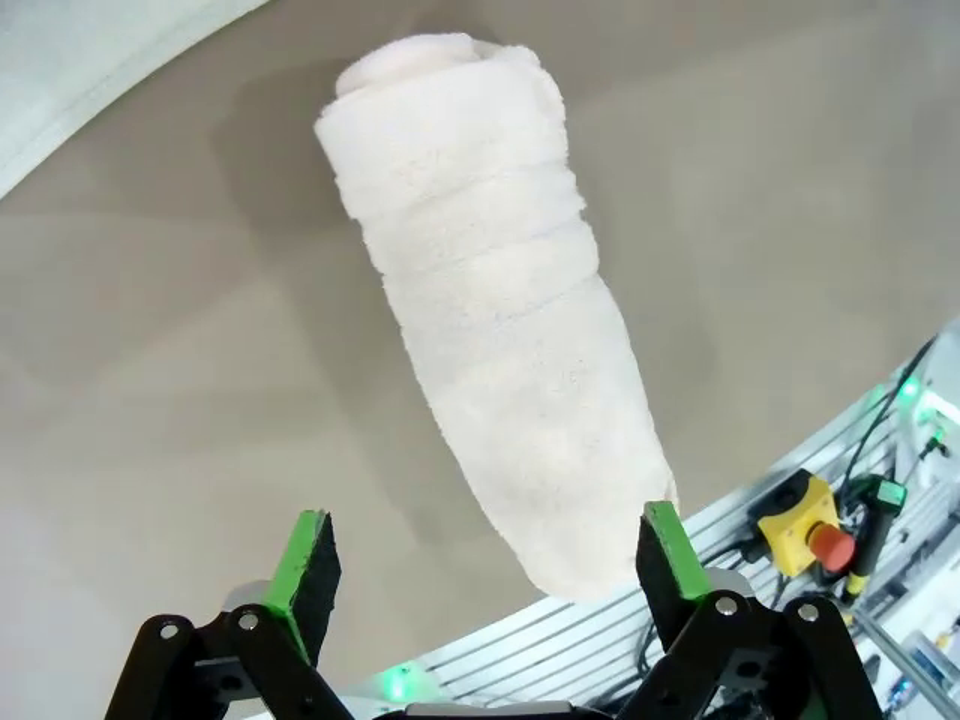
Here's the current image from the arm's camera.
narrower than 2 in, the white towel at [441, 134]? Nope
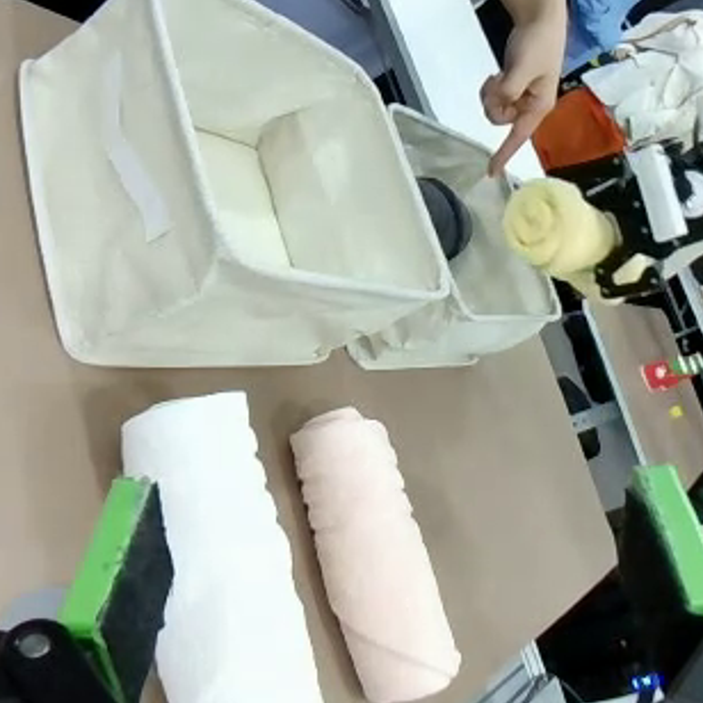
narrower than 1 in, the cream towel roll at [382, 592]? Nope
